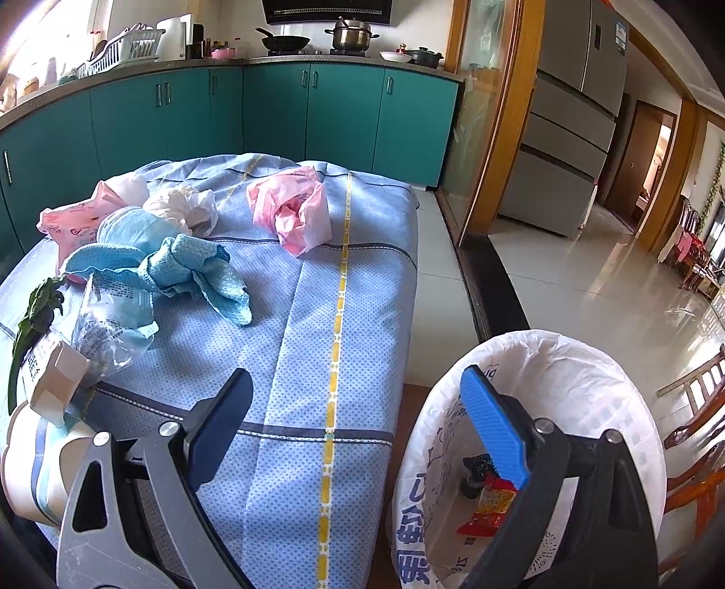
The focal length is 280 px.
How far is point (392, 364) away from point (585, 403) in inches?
9.30

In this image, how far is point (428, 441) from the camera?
136mm

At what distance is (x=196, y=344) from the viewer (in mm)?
153

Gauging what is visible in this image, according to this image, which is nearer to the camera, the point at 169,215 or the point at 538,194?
the point at 169,215

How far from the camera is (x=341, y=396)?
14.4 cm

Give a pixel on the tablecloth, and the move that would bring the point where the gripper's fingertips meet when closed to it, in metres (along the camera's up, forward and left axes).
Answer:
(308,317), offset (0.021, 0.053, 0.034)

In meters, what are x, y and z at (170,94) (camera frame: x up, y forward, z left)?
(0.811, 0.709, 0.762)

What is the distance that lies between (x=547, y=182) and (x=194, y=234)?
70.71 inches

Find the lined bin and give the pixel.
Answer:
(598, 385)

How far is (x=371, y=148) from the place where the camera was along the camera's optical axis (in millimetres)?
1495

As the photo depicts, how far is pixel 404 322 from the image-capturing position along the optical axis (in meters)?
0.193

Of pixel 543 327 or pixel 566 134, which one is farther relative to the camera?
pixel 566 134

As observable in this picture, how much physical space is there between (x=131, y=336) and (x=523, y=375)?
0.987 feet

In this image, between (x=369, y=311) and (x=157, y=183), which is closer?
(x=369, y=311)

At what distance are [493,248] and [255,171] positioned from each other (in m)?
1.199

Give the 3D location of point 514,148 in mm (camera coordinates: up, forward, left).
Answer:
(673, 1018, -720)

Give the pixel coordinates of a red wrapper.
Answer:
(490, 508)

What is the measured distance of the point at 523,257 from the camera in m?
1.260

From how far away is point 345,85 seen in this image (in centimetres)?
123.6

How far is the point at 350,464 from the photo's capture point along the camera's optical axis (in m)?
0.117
